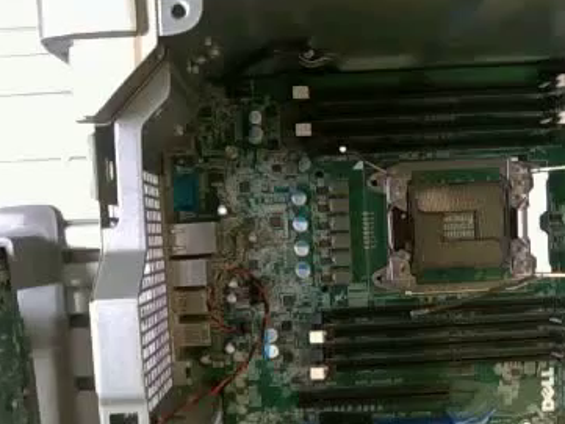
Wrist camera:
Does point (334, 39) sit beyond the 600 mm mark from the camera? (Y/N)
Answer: N
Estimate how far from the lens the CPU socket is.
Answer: Along the camera's viewing axis, the CPU socket is 353 mm out.
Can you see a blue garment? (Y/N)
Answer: N
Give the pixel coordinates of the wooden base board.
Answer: I don't see the wooden base board anywhere in the frame.
